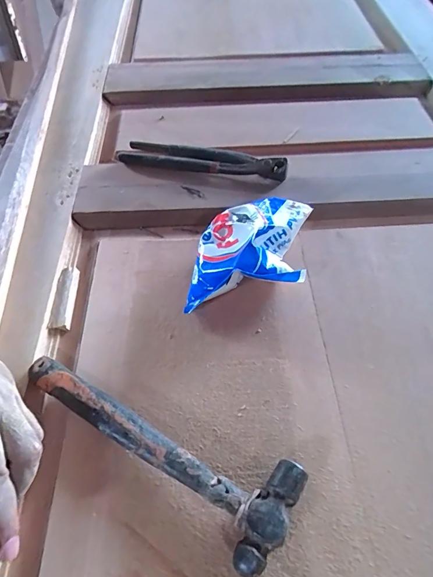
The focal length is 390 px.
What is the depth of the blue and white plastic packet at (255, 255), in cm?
40.8
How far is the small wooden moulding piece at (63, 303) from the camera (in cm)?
40.0
